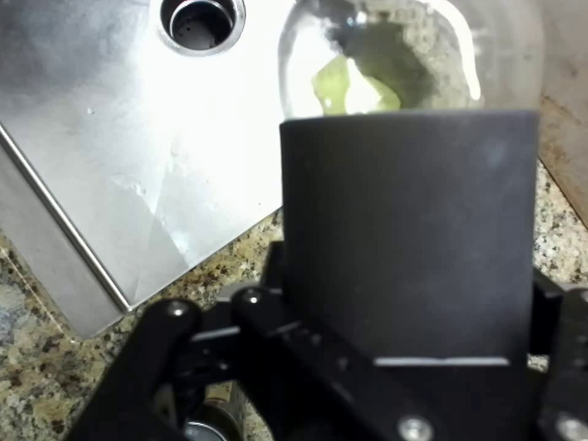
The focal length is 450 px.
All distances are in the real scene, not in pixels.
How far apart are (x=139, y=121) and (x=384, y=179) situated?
0.520m

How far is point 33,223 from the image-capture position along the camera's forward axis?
52.1cm

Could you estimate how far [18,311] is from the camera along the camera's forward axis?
14.80 inches

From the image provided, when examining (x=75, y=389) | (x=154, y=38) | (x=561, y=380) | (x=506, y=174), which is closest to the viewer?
(x=561, y=380)

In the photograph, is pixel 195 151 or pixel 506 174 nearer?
pixel 506 174

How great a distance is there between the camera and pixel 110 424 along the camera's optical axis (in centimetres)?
7.9

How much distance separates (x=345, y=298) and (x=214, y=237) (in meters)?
0.466

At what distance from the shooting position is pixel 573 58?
1.121ft

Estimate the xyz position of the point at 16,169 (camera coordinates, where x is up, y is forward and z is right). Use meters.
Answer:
(0.058, 0.526, -0.318)

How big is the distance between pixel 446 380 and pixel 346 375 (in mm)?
23

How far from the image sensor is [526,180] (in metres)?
0.106

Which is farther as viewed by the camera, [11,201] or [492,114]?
[11,201]

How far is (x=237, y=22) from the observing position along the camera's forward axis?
0.584m

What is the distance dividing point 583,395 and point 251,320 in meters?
0.069

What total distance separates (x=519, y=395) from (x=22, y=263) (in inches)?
15.90

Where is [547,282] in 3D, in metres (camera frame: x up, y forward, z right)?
(-0.018, 0.129, 0.074)

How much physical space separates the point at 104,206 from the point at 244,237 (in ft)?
0.787

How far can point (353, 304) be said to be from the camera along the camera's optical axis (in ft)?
0.353

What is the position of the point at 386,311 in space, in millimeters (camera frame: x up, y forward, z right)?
(-22, 106, 22)

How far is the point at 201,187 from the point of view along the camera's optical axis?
0.564 meters

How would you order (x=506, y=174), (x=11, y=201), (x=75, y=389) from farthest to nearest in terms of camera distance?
(x=11, y=201)
(x=75, y=389)
(x=506, y=174)

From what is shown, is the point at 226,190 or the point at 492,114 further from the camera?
the point at 226,190

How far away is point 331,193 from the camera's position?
10.7 cm
